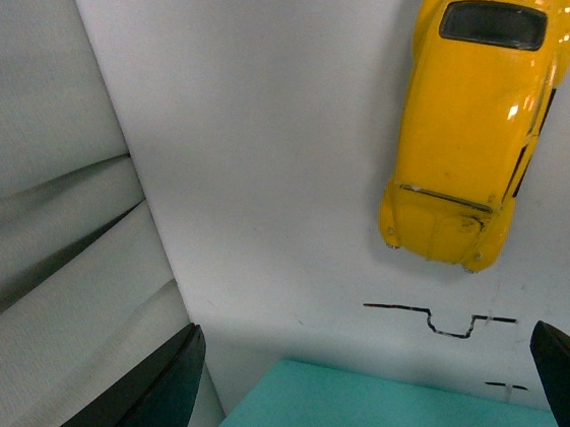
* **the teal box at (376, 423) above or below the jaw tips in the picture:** below
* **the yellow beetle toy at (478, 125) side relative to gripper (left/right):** right
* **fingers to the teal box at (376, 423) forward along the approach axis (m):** 0.047
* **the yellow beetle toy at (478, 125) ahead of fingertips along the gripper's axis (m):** 0.033
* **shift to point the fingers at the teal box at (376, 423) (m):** right by 0.016 and down by 0.104
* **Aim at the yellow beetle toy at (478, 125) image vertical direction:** up
